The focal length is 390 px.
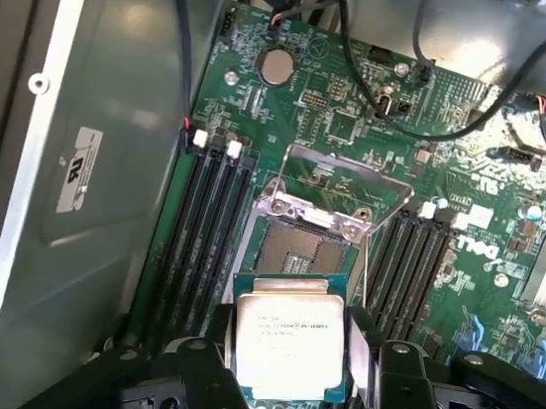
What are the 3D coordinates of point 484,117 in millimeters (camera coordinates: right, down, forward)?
(119, -49, 223)

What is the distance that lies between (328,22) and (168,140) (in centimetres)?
12.7

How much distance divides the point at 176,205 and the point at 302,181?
8.0 cm

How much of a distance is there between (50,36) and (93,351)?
0.633ft

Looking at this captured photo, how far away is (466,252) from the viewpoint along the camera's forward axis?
0.797 ft

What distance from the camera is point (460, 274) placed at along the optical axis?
0.244 metres

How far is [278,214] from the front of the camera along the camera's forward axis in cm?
23.6

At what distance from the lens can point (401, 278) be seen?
0.798 feet

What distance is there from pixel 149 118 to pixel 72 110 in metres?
0.065

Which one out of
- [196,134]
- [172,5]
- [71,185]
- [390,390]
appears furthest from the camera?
[196,134]

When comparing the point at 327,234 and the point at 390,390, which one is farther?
the point at 327,234

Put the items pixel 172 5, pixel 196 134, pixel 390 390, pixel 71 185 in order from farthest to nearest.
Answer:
1. pixel 196 134
2. pixel 172 5
3. pixel 71 185
4. pixel 390 390

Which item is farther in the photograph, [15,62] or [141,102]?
[141,102]

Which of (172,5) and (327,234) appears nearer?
(172,5)

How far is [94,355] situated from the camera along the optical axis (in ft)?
0.743

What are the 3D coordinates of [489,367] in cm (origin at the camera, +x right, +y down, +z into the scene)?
(5.3, 4.0, 9.6)

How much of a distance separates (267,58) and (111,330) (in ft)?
0.634

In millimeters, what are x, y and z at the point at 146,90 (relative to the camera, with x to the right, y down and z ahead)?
(-56, -50, 169)

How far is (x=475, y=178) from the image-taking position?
0.239m

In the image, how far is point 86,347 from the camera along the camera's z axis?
0.686 ft

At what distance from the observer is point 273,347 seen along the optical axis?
137mm

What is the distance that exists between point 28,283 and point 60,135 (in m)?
0.059

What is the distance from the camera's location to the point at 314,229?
240 mm
